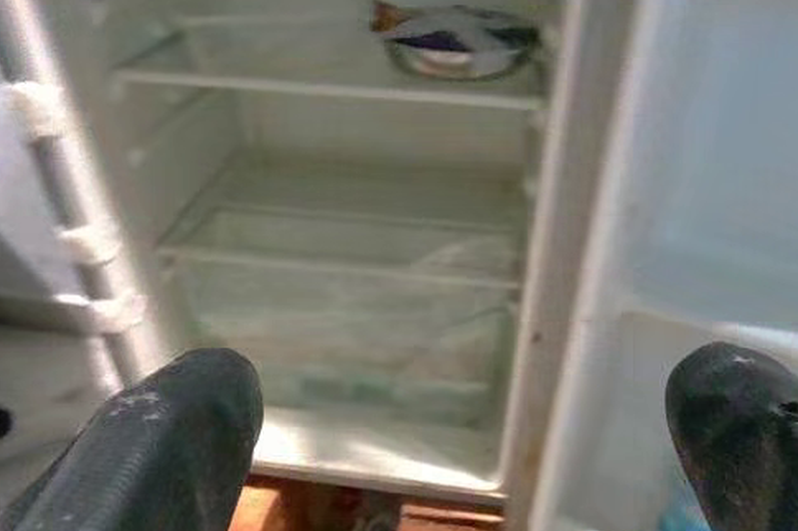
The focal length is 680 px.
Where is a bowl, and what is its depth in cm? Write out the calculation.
Position in the image: (455, 65)
Endpoints: (390, 58), (524, 65)
Size in the image = sqrt((524 - 390)^2 + (65 - 58)^2) = 134 px
Real size: about 11.3 cm
Distance = focal length * real size / size in the image = 680 * 11.3 / 134 = 57.3 cm
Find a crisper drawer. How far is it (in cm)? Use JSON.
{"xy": [342, 305], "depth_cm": 72.0}
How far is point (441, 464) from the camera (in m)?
0.78
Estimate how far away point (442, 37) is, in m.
0.57
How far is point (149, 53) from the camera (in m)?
0.63
